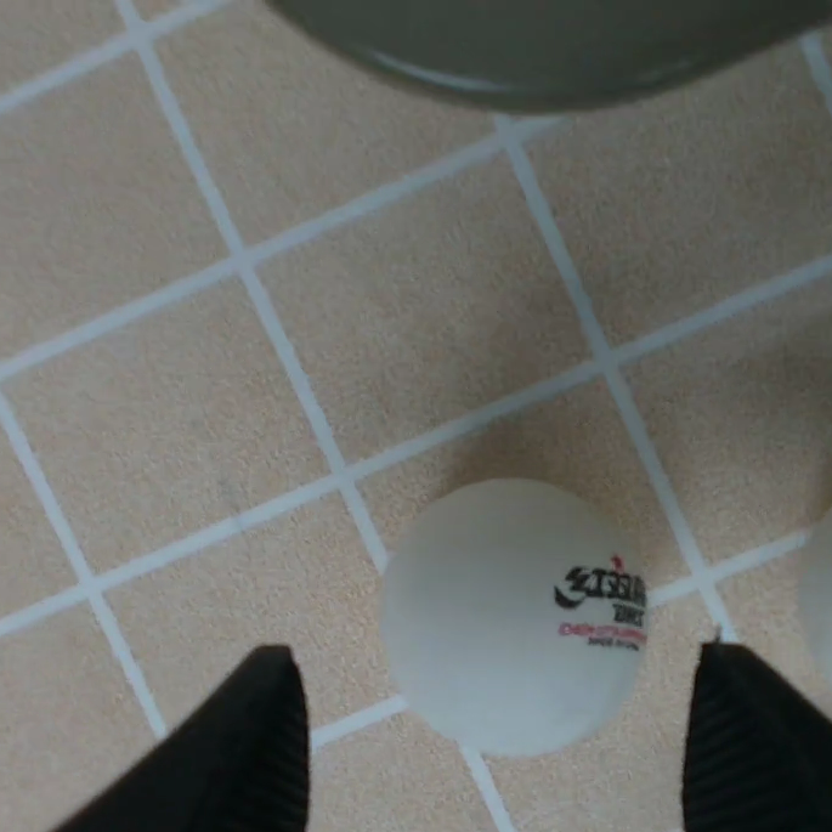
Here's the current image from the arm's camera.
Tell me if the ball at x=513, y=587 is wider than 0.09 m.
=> Nope.
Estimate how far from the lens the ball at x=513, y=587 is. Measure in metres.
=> 0.148
